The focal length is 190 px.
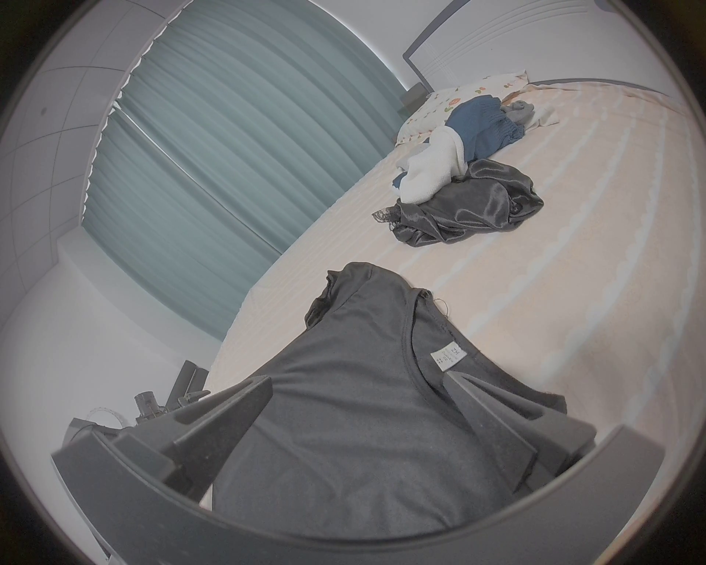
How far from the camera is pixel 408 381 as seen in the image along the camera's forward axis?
0.580 ft

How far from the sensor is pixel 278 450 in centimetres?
21.8

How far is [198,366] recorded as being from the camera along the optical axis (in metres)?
1.690

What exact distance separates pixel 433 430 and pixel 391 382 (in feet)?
0.222

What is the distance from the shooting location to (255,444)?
253 millimetres

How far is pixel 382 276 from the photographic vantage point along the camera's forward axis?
0.993ft

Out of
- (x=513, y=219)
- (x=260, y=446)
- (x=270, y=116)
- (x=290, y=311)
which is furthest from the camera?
(x=270, y=116)

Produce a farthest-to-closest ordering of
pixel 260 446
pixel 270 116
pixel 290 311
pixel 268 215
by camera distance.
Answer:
pixel 268 215 > pixel 270 116 > pixel 290 311 > pixel 260 446

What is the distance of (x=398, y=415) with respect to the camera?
160 millimetres

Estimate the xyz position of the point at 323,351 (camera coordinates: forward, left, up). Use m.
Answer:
(0.300, 0.047, -0.112)

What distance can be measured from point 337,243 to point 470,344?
1.651 feet

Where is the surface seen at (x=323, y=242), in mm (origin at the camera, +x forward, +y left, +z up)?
(731, 113, 157)

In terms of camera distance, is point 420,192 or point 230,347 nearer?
point 420,192

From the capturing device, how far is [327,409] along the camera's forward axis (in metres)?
0.220

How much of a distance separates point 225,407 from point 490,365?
18.4 cm

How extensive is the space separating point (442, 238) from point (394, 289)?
0.105 meters

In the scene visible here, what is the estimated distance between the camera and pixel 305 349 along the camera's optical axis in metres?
0.338

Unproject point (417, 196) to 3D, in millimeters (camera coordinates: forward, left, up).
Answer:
(295, -108, 145)

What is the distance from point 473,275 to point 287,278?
0.734 metres

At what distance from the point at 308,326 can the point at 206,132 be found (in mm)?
1770

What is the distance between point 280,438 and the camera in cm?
23.3

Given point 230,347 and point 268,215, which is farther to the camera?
point 268,215

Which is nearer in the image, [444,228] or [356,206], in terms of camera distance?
[444,228]
